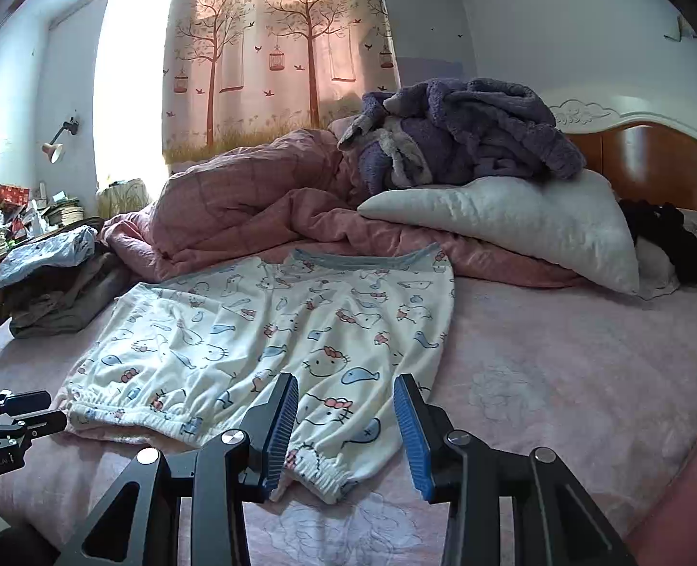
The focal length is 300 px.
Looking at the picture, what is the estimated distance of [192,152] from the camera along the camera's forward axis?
1253 millimetres

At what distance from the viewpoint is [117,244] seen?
539 millimetres

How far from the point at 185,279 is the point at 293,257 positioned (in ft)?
0.687

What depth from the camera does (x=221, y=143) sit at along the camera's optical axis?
1.253 metres

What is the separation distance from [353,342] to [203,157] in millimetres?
1437

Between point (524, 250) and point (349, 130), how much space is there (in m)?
0.411

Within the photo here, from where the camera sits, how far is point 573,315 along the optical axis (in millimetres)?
289

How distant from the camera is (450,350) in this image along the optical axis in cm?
25.7

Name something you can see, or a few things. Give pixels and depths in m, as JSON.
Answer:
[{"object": "pink bed", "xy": [586, 346], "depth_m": 0.226}]

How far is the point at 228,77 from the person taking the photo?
113.5cm

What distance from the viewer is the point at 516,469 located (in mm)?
60

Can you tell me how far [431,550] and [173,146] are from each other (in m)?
1.669

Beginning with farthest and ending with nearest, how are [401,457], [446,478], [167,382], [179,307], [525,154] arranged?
[525,154] → [179,307] → [167,382] → [401,457] → [446,478]

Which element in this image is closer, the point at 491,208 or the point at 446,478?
the point at 446,478

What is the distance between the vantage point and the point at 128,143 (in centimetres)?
119.3

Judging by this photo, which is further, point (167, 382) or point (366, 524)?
point (167, 382)

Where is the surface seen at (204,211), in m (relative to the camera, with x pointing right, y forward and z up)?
(-0.274, 0.507, 0.141)

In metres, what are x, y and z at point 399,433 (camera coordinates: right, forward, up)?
(0.034, 0.172, -0.097)
